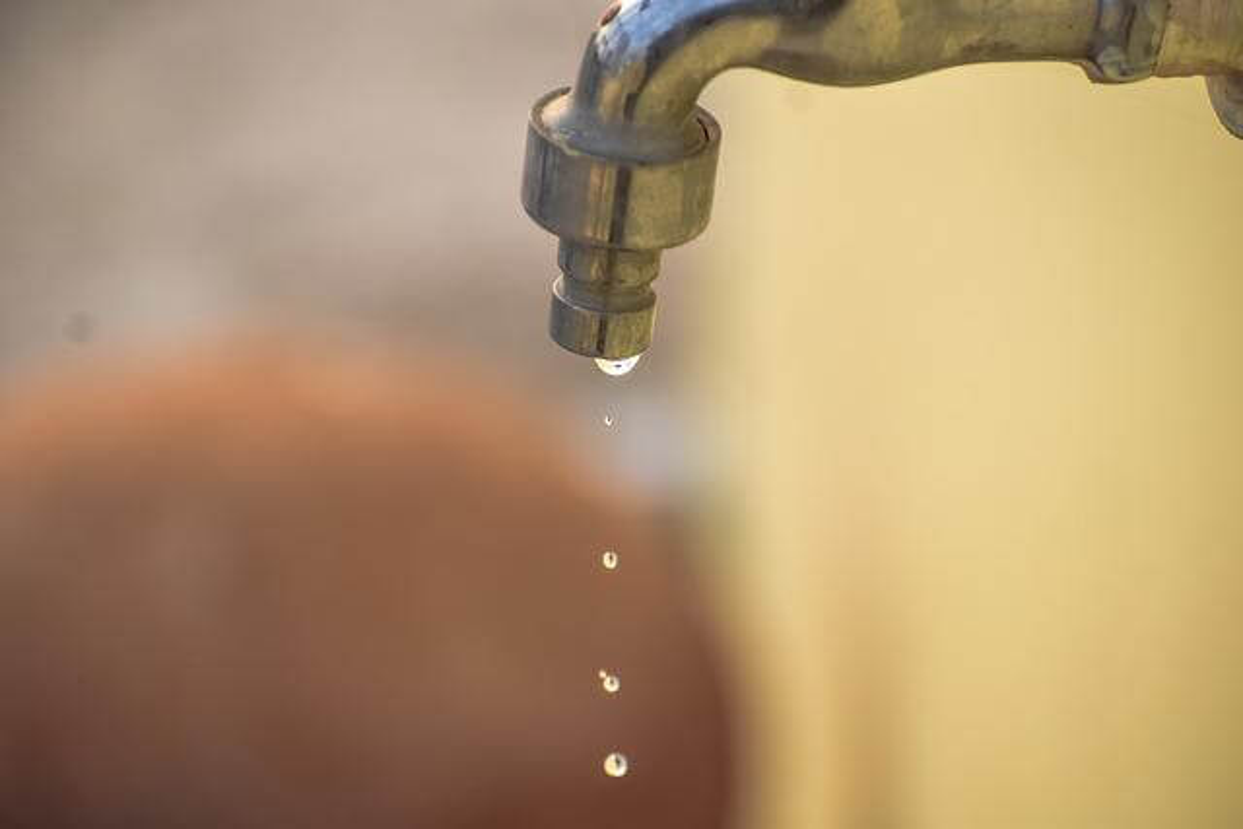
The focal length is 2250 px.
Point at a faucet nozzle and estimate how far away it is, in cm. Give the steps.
Position in the image: (614, 216)
Endpoints: (599, 356), (622, 131)
Span in pixels = √((622 − 599)² + (356 − 131)²) = 226 px
True span ≈ 3.5 cm
Depth = focal length × true span / span in pixels = 2250 × 3.5 / 226 = 34.8 cm
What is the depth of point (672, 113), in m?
0.347
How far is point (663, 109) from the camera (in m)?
0.345
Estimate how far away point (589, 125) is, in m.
0.346
